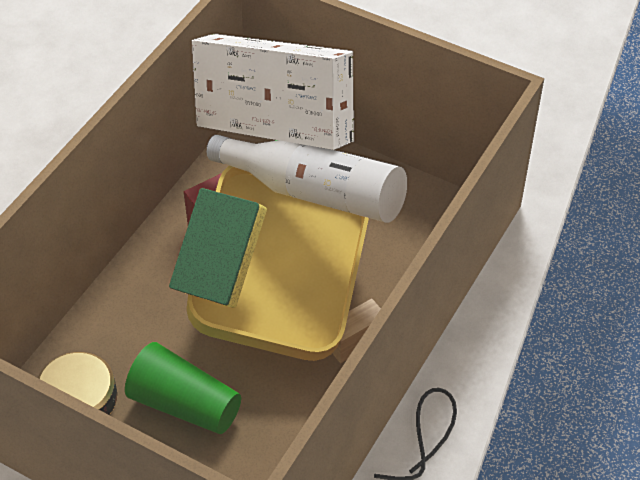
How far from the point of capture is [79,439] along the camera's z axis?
124.4 cm

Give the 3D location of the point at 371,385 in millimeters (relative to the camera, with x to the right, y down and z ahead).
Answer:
(51, 144, 1309)

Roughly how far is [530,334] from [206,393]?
1162 millimetres

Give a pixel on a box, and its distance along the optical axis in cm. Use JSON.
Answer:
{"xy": [274, 90], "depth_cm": 141.6}

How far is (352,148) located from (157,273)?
1.007ft

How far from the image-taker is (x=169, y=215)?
162.0 centimetres

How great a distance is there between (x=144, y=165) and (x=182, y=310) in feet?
0.582

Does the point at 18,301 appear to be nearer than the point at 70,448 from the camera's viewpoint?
No

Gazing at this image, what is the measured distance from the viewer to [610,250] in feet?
8.398

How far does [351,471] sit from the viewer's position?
1.381m

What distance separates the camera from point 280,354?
1.494 metres

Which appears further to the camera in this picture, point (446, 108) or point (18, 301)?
point (446, 108)

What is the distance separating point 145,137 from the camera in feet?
5.022

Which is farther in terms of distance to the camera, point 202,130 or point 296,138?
point 202,130

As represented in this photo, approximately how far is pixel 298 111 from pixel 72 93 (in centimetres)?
46.6

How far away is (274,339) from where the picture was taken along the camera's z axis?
1411 mm

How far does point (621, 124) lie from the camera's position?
2.767m

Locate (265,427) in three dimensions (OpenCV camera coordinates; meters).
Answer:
(-0.059, 0.203, 1.435)
